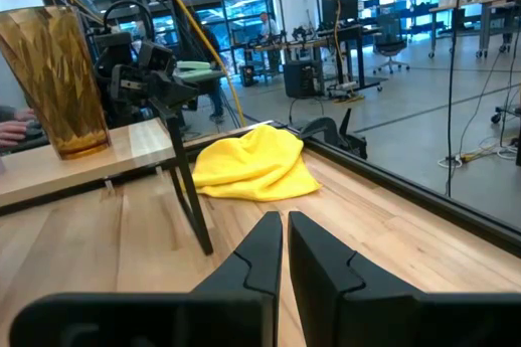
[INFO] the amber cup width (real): 76 mm.
